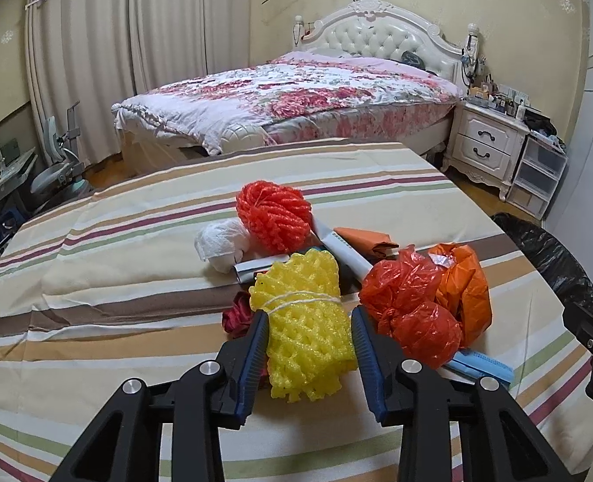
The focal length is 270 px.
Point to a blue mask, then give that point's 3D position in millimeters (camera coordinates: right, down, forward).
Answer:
(480, 365), at (125, 85, 137)

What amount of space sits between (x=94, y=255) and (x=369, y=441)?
1.056ft

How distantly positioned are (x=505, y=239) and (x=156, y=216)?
0.414 m

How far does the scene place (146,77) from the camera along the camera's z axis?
1.977m

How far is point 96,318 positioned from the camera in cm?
18.4

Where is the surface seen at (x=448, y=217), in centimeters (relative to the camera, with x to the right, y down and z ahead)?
(17.1, -2.8, 26.7)

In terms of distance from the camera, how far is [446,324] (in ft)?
0.405

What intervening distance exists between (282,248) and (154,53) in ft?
9.446

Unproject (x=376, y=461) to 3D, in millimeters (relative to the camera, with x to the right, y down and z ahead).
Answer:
(44, 126, 110)

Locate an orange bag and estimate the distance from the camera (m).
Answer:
(465,288), 0.151 m

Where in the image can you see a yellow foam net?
(302,305)

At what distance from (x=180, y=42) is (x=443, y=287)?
10.120 ft

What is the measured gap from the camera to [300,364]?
10.6 cm

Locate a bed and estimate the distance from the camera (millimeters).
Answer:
(288, 96), 722 millimeters

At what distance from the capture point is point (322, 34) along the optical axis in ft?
6.982

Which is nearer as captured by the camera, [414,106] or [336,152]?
[336,152]

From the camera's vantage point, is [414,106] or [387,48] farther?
[387,48]

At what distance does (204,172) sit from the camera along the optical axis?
14.53 inches

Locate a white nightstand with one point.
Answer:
(485, 144)

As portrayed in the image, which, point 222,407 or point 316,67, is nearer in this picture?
point 222,407

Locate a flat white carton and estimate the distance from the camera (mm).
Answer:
(345, 253), 211 mm

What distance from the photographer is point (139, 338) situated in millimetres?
174

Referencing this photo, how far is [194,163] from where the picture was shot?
39.5 centimetres
